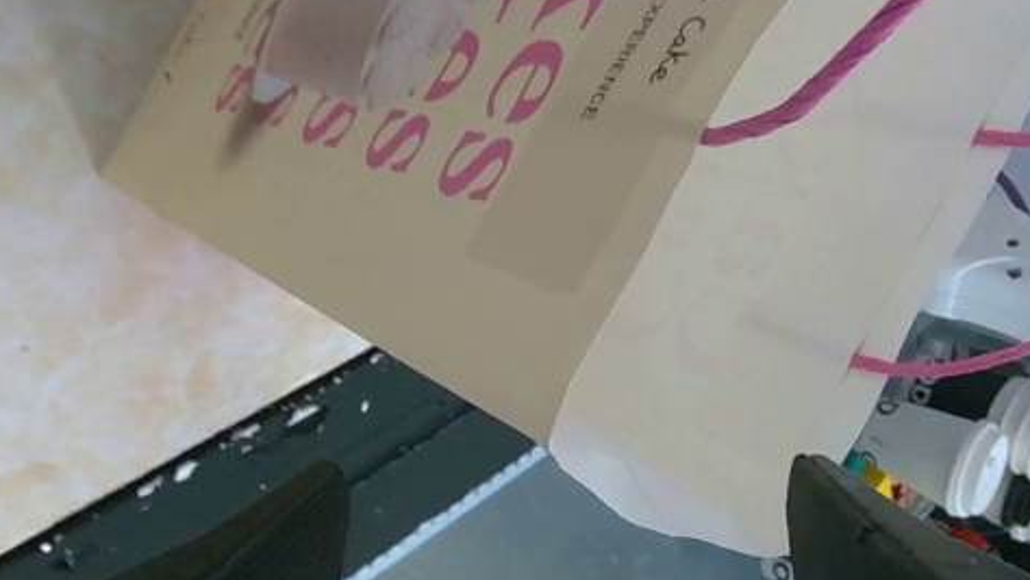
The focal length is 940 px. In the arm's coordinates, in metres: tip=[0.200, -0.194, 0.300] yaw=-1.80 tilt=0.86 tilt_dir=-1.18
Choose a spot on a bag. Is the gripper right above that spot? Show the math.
Bag: at (542, 290)
Spot straight below the gripper: (20, 174)
Gap right in the image ≈ 0.033 m
Gap up in the image ≈ 0.013 m, ignoring height (the point only appears below the landing spot because of the viewpoint)
Image right, in the arm's axes = (cos(yaw), sin(yaw)) = (cos(-1.80), sin(-1.80)) = (-0.227, -0.974)
Image up, in the arm's axes = (-sin(yaw), cos(yaw)) = (0.974, -0.227)
Move = gap right × image right + gap up × image up = 0.033 × (-0.227, -0.974) + 0.013 × (0.974, -0.227) = (0.005, -0.035) m
Goal = tip + move = (0.200, -0.194) + (0.005, -0.035) = (0.205, -0.229) m
Distance to move = √(0.005² + (-0.035)²) = 0.035 m
Lined up (within 0.02 m)? 0.035 ≥ 0.02, so no
